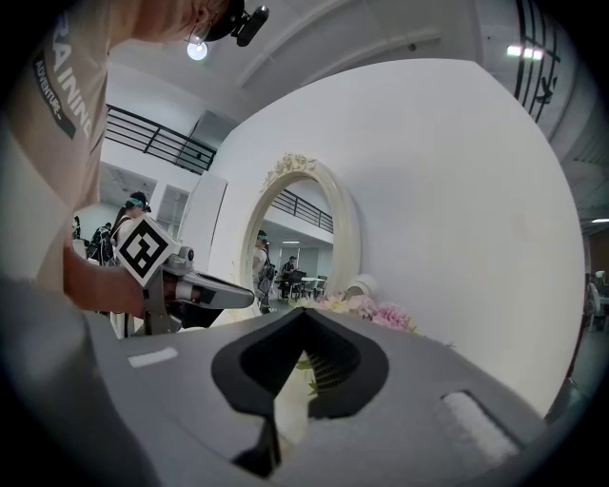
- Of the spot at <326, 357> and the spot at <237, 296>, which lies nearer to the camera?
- the spot at <326, 357>
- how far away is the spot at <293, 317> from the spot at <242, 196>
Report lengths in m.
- around 0.939 m
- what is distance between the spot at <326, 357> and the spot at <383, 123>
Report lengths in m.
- around 0.563 m
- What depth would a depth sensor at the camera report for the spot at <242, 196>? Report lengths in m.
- around 0.868 m
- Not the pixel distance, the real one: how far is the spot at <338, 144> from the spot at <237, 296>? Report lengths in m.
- around 0.528 m
